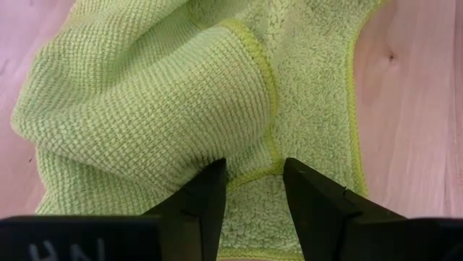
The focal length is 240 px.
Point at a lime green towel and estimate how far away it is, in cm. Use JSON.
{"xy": [176, 83], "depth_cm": 8.5}
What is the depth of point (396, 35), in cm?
12.8
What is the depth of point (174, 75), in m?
0.087
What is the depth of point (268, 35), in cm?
10.5
